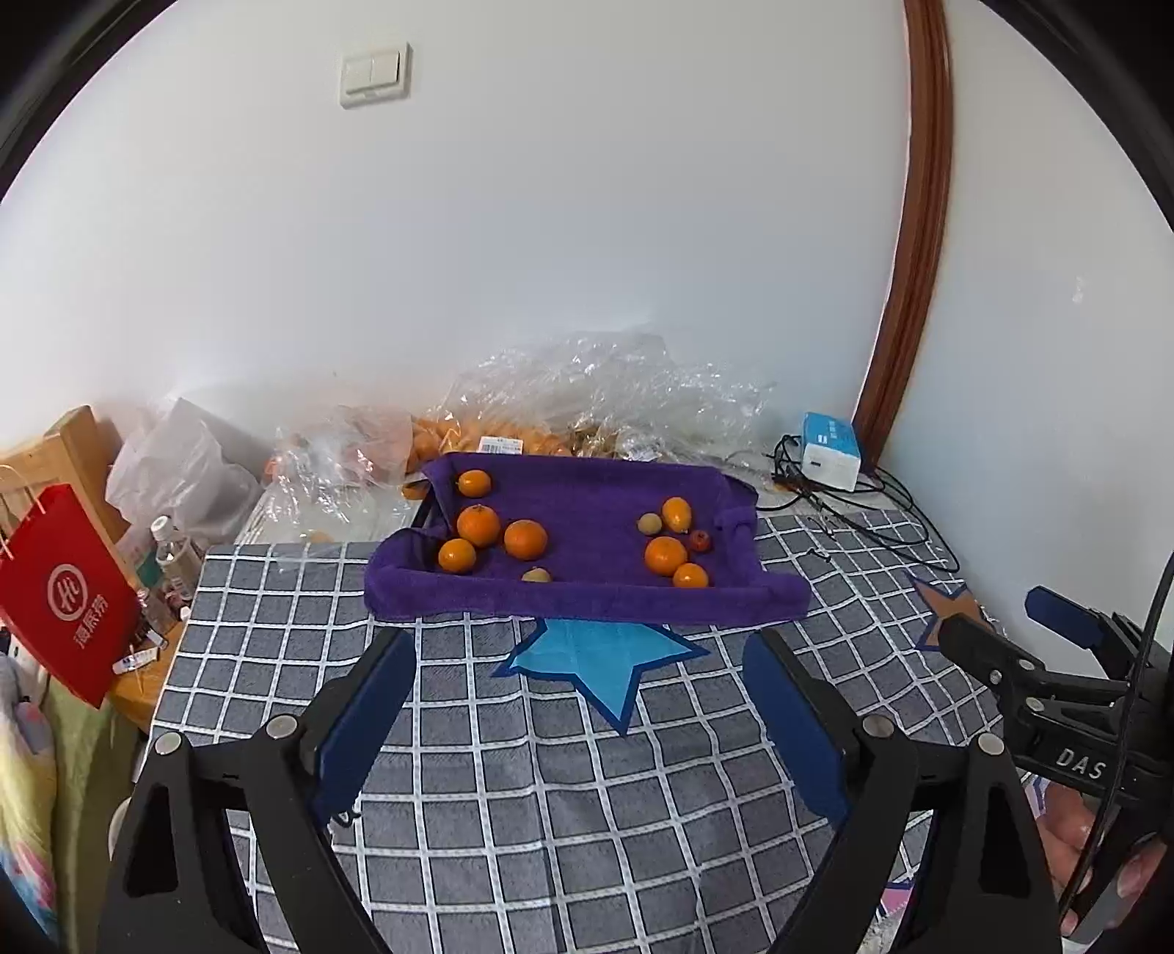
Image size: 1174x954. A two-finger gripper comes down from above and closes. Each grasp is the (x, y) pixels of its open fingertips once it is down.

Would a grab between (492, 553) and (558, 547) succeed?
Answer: Yes

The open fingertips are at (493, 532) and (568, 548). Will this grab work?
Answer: No

